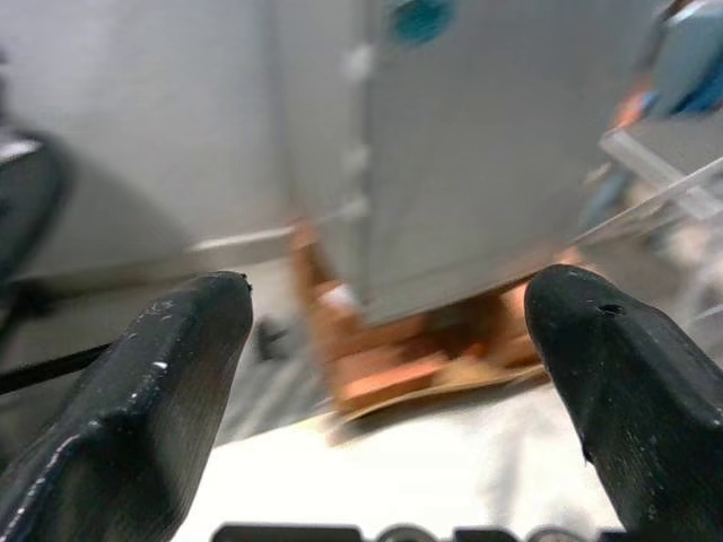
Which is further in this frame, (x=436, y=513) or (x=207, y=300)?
(x=436, y=513)

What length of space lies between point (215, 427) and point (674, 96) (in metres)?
1.26

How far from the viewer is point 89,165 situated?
90.6cm

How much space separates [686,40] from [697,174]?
351 millimetres

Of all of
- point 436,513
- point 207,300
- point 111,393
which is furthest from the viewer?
point 436,513

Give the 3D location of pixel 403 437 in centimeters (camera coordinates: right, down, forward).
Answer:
(7.3, 31.9, 87.3)

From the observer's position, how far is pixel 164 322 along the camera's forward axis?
0.07 meters

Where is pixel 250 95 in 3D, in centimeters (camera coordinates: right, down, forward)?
(-23.3, -35.1, 93.5)

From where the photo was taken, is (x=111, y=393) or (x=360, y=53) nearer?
(x=111, y=393)

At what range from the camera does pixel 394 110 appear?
544mm

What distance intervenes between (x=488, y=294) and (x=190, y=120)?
69.7 centimetres

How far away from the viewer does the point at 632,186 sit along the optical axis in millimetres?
1024

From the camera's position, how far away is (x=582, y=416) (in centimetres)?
8.1

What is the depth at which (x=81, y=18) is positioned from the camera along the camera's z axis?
800 mm

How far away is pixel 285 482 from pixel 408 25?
0.73 m

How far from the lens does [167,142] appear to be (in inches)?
36.65

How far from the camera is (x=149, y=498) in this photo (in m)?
0.06

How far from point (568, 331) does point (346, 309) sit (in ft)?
2.46

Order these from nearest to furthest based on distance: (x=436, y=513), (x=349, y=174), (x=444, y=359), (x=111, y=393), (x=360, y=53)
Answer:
(x=111, y=393), (x=360, y=53), (x=349, y=174), (x=436, y=513), (x=444, y=359)

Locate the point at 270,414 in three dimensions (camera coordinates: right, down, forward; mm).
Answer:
(-184, 285, 899)

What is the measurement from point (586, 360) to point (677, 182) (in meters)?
0.92

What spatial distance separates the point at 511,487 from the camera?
82.2 cm

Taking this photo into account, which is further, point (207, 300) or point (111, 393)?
point (207, 300)
